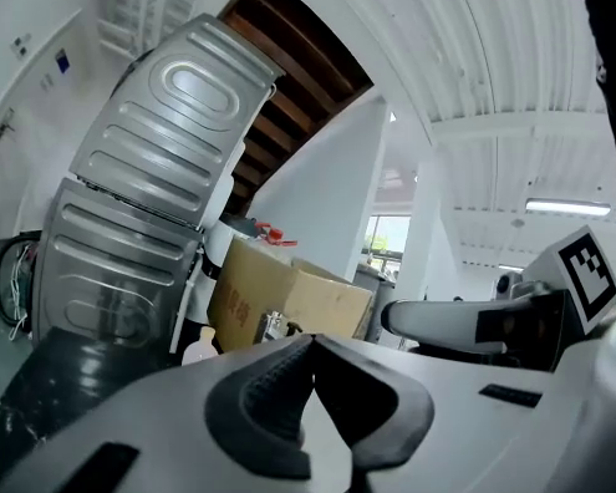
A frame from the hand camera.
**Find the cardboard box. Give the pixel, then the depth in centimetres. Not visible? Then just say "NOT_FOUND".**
(285, 294), 54.6 centimetres

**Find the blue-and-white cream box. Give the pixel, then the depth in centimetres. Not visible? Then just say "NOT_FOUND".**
NOT_FOUND

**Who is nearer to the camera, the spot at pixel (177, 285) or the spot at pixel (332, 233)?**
spot at pixel (177, 285)

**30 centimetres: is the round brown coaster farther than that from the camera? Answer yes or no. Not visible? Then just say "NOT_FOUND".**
NOT_FOUND

